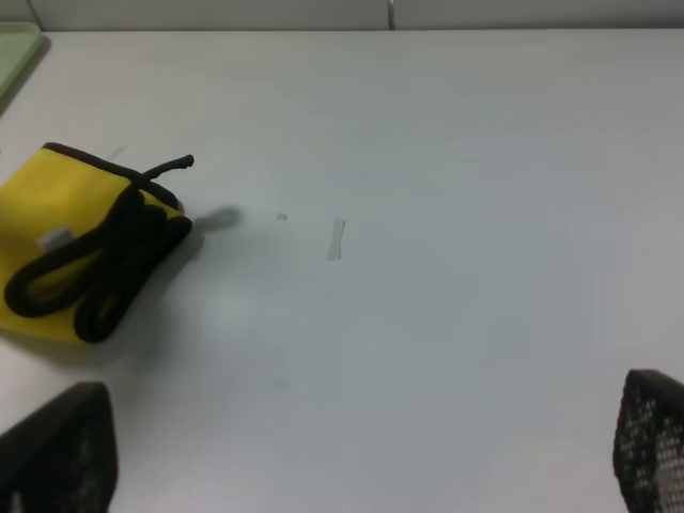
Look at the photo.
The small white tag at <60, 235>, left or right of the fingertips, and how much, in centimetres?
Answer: left 15.6 cm
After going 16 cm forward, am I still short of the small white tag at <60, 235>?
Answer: yep
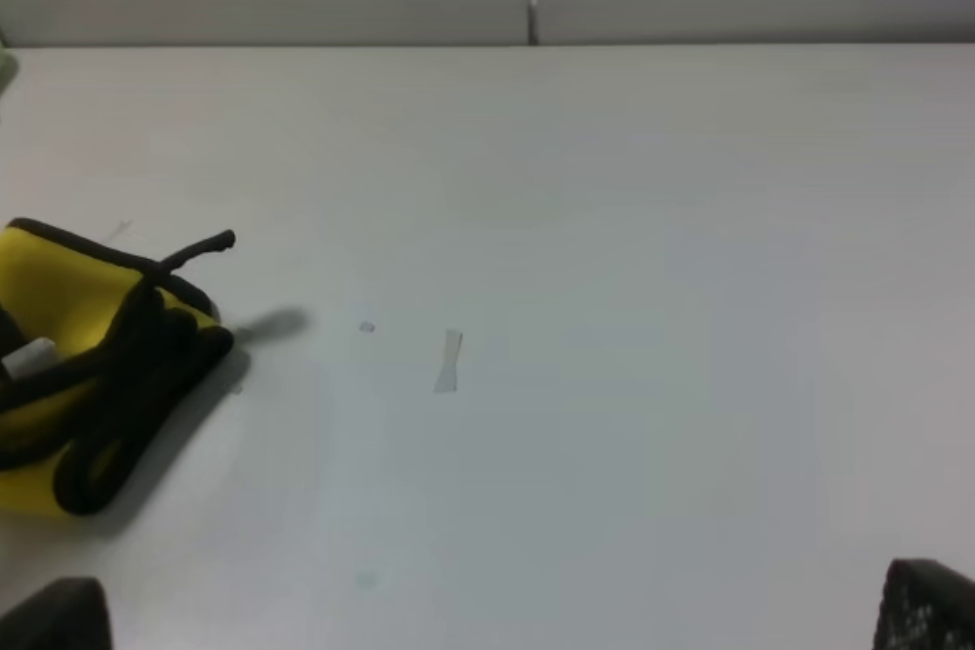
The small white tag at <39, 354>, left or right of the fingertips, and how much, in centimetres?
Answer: left 16.2 cm
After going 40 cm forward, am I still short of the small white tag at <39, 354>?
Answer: nope
